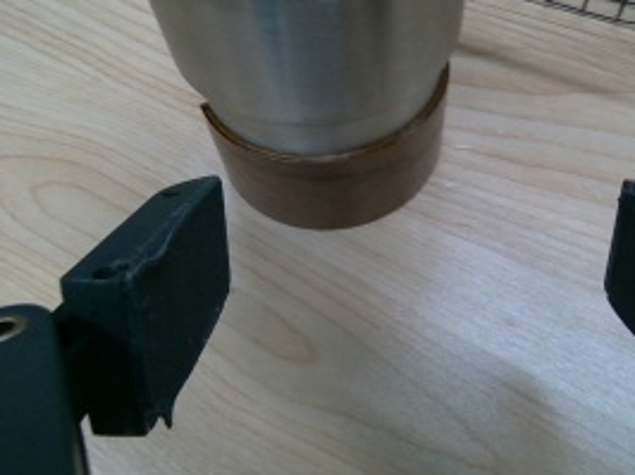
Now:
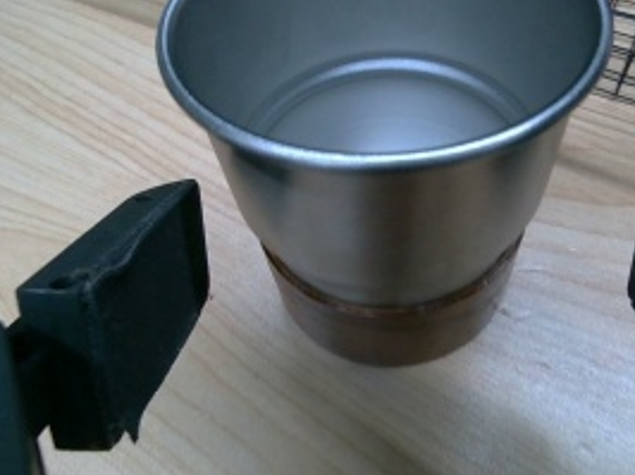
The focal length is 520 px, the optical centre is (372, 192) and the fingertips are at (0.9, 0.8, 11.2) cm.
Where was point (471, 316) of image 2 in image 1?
[405, 169]
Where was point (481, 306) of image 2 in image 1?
[408, 163]
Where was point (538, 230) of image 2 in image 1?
[467, 115]
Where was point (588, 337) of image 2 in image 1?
[509, 202]
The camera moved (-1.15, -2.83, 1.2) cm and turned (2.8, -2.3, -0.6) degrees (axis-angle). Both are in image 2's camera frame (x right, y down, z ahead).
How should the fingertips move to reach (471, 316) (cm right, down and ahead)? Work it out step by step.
Same point in image 1: (405, 169)
Lens distortion: small
Without the rotation = (405, 169) rotated by (-2.8, 2.3, 0.6) degrees = (426, 195)
Parallax in y = 195 − 316 = -121 px
Pixels from centre = 195 − 192 = 3 px
Depth = (focal length × move down − pixels from centre × move ahead) / parallax = (520 × (-2.83) − 3 × 1.2) / (-121) = (-1471.6 − 3.6) / (-121) = -1475.2 / (-121) = 12.2 cm
Right of the camera = (x − centre x) × depth / focal length = (471 − 372) × 12.2 / 520 = 2.3 cm
Down from the camera = (y − centre y) × depth / focal length = (316 − 192) × 12.2 / 520 = 2.9 cm
Offset = (right, down, depth) − fingertips = (2.3, 2.9, 12.2) − (0.9, 0.8, 11.2) = (1.4, 2.1, 1.0) cm
Would closing now pinch that exact spot? no
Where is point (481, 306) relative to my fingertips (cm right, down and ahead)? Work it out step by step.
Same point in image 1: (408, 163)
Lens distortion: small
Without the rotation = (408, 163) rotated by (-2.8, 2.3, 0.6) degrees = (429, 189)
Parallax in y = 189 − 306 = -117 px
Pixels from centre = 189 − 192 = -3 px
Depth = (focal length × move down − pixels from centre × move ahead) / parallax = (520 × (-2.83) − (-3) × 1.2) / (-117) = (-1471.6 − (-3.6)) / (-117) = -1468 / (-117) = 12.5 cm
Right of the camera = (x − centre x) × depth / focal length = (481 − 372) × 12.5 / 520 = 2.6 cm
Down from the camera = (y − centre y) × depth / focal length = (306 − 192) × 12.5 / 520 = 2.7 cm
Offset = (right, down, depth) − fingertips = (2.6, 2.7, 12.5) − (0.9, 0.8, 11.2) = (1.7, 1.9, 1.3) cm
Would closing now pinch that exact spot? no
